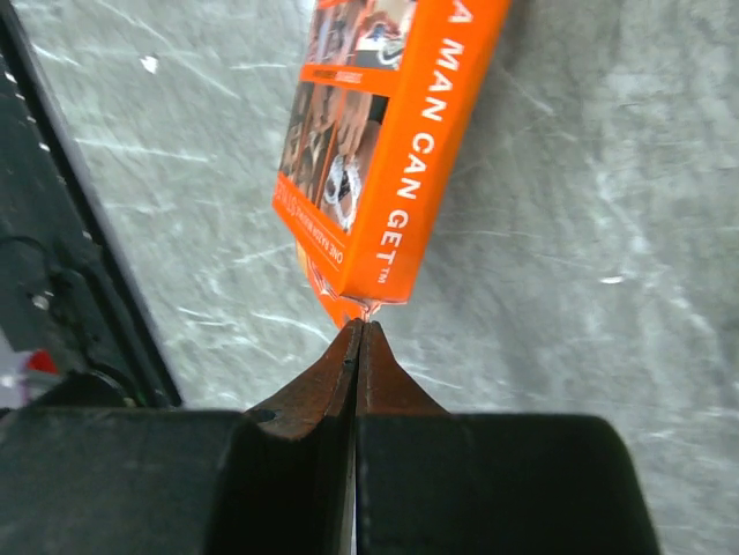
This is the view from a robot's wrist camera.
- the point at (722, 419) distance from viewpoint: 22.5cm
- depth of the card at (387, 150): 12.2cm
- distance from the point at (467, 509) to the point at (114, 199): 30.9cm
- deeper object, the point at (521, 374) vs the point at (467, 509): the point at (521, 374)
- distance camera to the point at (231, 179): 25.4cm
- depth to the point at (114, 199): 28.0cm
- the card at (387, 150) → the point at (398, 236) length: 2.4cm
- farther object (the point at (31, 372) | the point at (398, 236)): the point at (31, 372)
